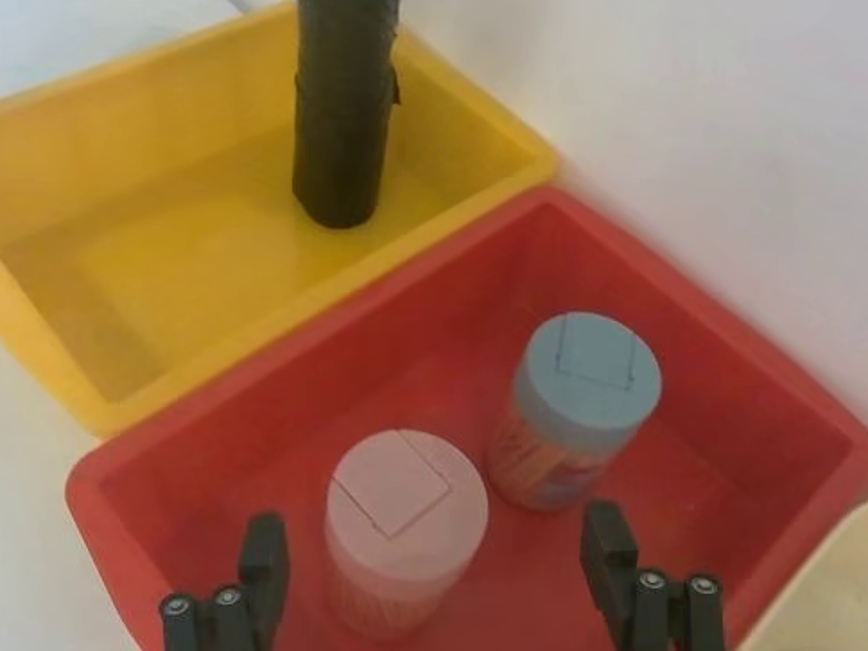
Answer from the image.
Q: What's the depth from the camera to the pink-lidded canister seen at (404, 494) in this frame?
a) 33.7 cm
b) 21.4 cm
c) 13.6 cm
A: b
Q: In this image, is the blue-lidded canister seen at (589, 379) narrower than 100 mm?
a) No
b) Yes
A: b
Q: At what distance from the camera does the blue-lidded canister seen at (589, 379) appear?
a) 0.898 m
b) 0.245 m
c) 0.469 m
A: b
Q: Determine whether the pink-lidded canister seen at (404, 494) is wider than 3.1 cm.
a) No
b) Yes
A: b
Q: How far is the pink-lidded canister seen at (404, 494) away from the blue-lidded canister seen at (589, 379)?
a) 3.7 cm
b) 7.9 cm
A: b
